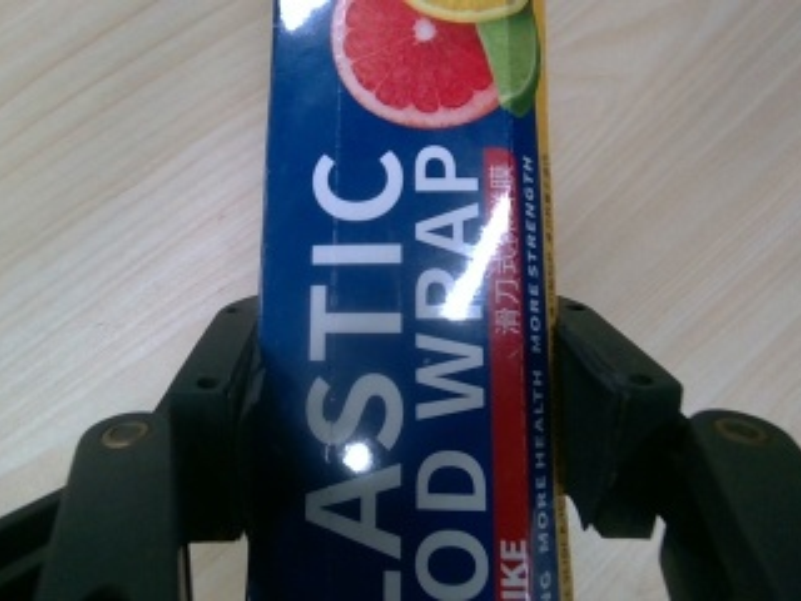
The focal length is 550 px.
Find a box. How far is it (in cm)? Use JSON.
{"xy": [409, 507], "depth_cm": 7.7}
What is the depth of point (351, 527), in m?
0.077
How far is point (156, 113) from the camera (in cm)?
20.4
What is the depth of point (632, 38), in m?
0.228
